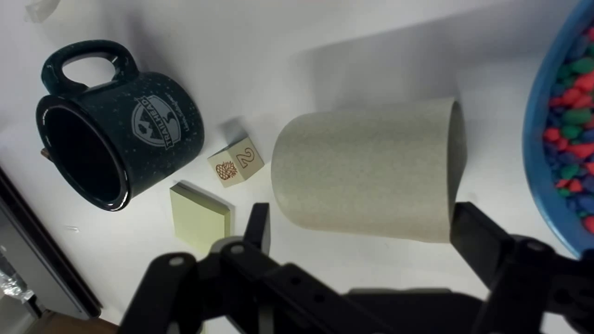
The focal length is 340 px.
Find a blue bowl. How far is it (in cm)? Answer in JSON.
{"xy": [533, 143], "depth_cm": 14.1}
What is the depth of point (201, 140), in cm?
32.2
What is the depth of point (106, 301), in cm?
73.4
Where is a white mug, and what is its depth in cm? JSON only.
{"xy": [366, 172], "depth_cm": 16.8}
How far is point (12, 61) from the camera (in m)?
0.437
